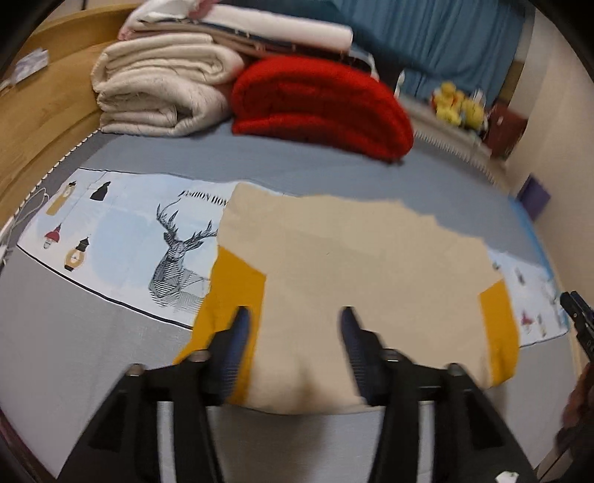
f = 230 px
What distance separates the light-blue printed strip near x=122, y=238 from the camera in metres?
0.338 metres

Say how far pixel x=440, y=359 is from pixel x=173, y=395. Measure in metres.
0.384 metres

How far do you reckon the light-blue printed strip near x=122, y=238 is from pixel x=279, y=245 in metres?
0.300 metres

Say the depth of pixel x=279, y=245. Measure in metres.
0.348 metres

